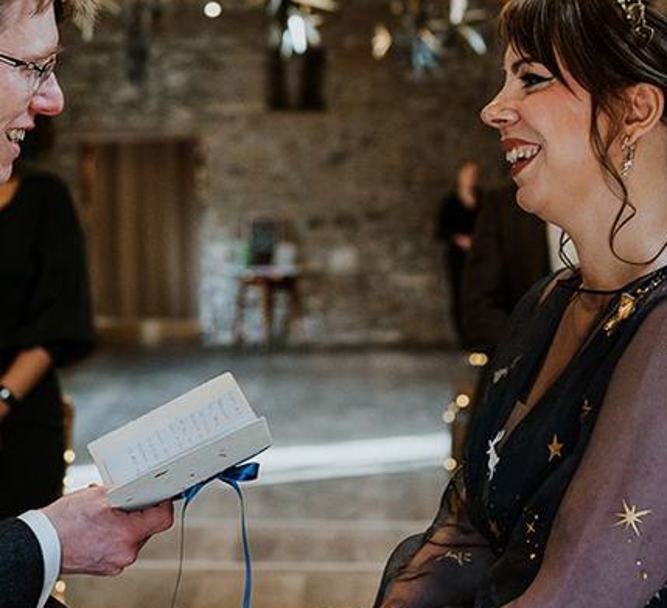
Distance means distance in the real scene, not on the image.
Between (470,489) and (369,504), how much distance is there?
17.6 ft

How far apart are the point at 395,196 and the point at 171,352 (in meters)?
3.04

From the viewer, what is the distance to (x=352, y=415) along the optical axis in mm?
10014

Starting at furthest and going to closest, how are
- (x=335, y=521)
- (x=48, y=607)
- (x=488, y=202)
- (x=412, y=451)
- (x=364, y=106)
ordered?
(x=364, y=106) → (x=412, y=451) → (x=335, y=521) → (x=488, y=202) → (x=48, y=607)

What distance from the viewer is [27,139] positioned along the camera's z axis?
11.5 feet

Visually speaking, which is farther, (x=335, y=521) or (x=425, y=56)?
(x=425, y=56)

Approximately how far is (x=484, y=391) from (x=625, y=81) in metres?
0.48

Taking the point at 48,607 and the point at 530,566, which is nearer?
the point at 530,566

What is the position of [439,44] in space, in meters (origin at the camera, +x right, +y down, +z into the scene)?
(0.94, -2.31, 12.53)

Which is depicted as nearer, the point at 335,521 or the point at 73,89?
the point at 335,521

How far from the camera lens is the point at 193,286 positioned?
16309mm

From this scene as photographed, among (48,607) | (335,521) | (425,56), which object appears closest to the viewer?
(48,607)

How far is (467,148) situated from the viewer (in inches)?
609

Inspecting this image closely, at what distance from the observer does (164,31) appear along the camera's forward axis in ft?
50.5

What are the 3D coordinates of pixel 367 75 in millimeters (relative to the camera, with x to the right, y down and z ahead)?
(371, -2481, 15336)

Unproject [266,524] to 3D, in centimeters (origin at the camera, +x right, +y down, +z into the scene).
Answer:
(-31, 104, 674)

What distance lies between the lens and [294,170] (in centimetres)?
1534

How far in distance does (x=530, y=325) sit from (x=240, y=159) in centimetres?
1363

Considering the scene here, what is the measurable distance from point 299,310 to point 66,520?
13.6 m

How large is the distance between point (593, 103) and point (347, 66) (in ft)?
45.5

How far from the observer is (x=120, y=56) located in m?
15.4

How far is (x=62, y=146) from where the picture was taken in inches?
612

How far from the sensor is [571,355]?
1.71 metres
